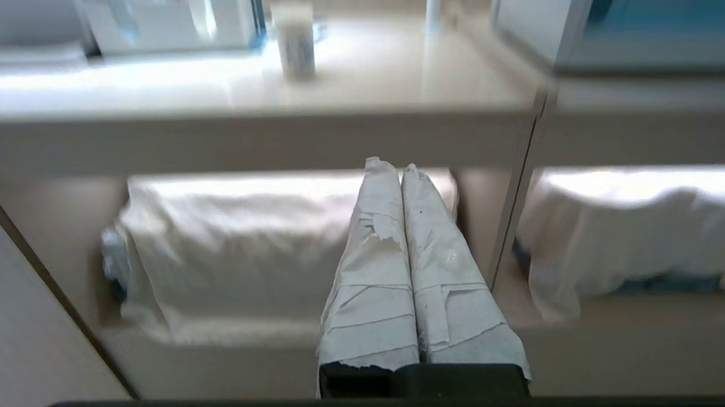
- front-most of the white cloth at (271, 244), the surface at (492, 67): the surface at (492, 67)
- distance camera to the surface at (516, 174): 59 cm
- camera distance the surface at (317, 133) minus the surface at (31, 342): -27 cm
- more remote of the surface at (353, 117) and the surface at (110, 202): the surface at (110, 202)
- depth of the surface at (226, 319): 84 cm
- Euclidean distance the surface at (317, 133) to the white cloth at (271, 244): 36 cm
